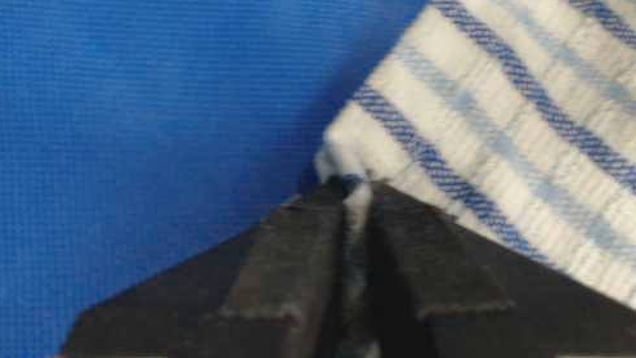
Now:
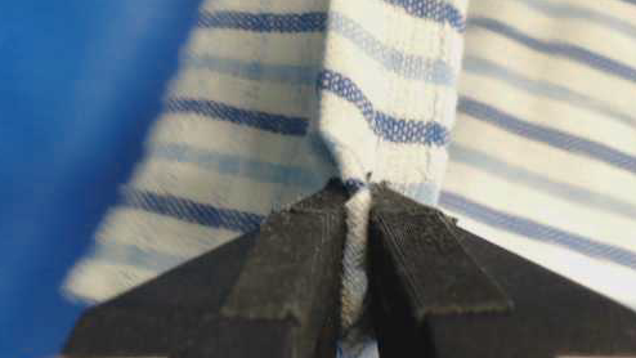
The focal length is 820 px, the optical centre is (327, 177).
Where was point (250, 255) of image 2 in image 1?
on the gripper
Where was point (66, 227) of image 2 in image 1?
out of view
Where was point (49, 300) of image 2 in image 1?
out of view
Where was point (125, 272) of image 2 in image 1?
out of view
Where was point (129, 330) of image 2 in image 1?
on the gripper
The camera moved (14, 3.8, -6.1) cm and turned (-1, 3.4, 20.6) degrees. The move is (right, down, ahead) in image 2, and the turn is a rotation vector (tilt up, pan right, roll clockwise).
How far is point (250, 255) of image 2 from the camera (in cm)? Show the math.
Same point in image 1: it moves with the camera, so can't triangulate
Estimated depth ≈ 10.2 cm
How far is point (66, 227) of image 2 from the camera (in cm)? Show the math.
Same point in image 1: out of view, so can't triangulate
Estimated depth ≈ 21.4 cm
